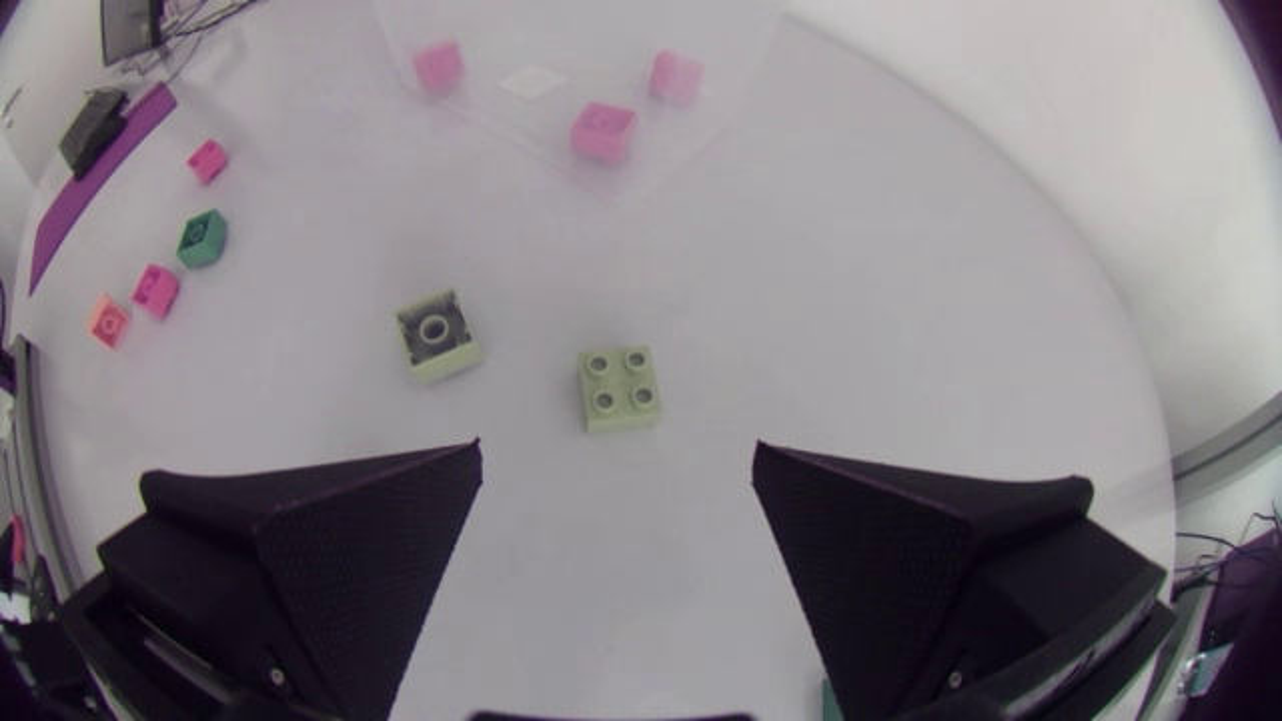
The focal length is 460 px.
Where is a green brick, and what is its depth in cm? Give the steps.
Location: (615, 371)
Endpoints: (614, 349), (623, 426)
Size in pixels = sqrt((623 - 614)**2 + (426 - 349)**2) = 78 px
Real size ~ 3.3 cm
Depth = focal length * real size / size in pixels = 460 * 3.3 / 78 = 19.5 cm
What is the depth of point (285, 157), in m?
0.260
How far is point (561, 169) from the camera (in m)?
0.266
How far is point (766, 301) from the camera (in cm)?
23.8
